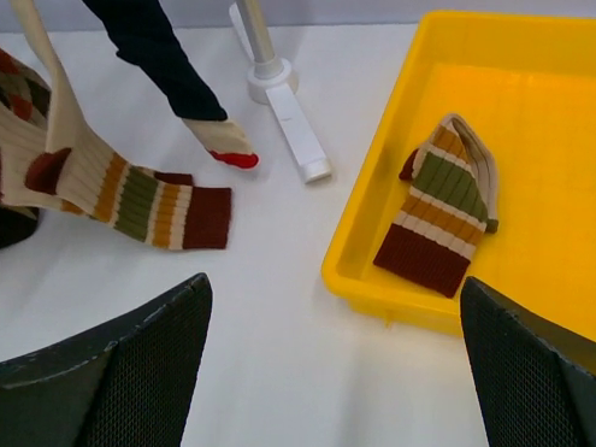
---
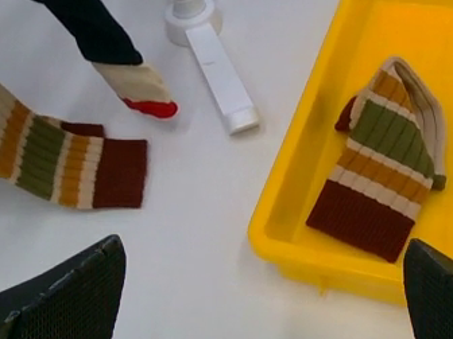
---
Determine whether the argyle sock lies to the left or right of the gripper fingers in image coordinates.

right

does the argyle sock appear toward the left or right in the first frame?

right

